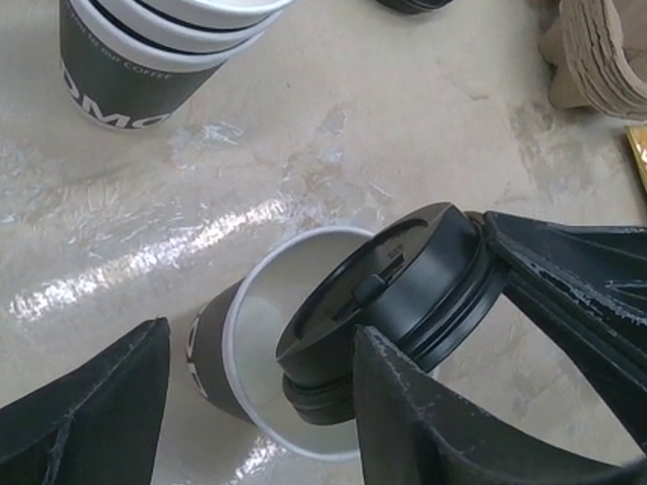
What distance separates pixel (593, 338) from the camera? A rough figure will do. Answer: 16 centimetres
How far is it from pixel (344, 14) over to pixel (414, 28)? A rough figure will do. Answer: 6 centimetres
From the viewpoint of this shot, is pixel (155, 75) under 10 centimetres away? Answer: no
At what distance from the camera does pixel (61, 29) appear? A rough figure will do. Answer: 25 centimetres
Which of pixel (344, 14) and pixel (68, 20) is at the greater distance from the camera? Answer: pixel (344, 14)
